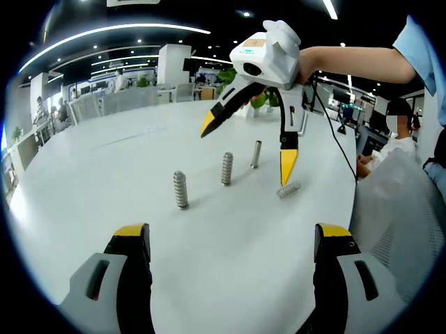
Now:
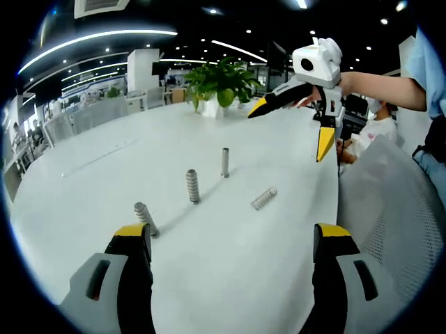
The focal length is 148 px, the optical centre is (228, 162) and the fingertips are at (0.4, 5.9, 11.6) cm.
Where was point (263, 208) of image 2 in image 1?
[287, 198]
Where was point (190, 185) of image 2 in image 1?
[225, 166]
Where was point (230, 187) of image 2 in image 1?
[258, 177]
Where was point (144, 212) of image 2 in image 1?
[182, 180]
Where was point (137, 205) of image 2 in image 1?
[177, 172]
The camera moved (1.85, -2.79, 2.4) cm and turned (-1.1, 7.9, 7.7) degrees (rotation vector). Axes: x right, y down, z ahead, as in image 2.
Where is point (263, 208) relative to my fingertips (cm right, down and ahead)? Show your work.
Same point in image 1: (287, 198)
Lens distortion: small
Corrected for the turn = (287, 198) rotated by (1.1, -7.9, -7.7) degrees = (268, 187)
Shift in y = 187 - 208 = -21 px
Pixels from centre = 187 - 162 = 25 px
Depth = (focal length * move down - pixels from centre * move ahead) / shift = (148 * (-2.79) - 25 * 2.4) / (-21) = (-412.92 - 60) / (-21) = -472.92 / (-21) = 22.5 cm
Right of the camera ~ 5.6 cm
Down from the camera ~ 7.3 cm
Offset = (right, down, depth) - fingertips = (5.6, 7.3, 22.5) - (0.4, 5.9, 11.6) = (5.2, 1.4, 10.9) cm
Between the fingers? no
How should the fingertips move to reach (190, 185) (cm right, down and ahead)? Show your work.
Same point in image 1: (225, 166)
Lens distortion: small
Corrected for the turn = (225, 166) rotated by (1.1, -7.9, -7.7) degrees = (205, 165)
Shift in y = 165 - 185 = -20 px
Pixels from centre = 165 - 162 = 3 px
Depth = (focal length * move down - pixels from centre * move ahead) / shift = (148 * (-2.79) - 3 * 2.4) / (-20) = (-412.92 - 7.2) / (-20) = -420.12 / (-20) = 21.0 cm
Right of the camera ~ -5.6 cm
Down from the camera ~ 3.3 cm
Offset = (right, down, depth) - fingertips = (-5.6, 3.3, 21.0) - (0.4, 5.9, 11.6) = (-6.0, -2.6, 9.4) cm
Between the fingers? no
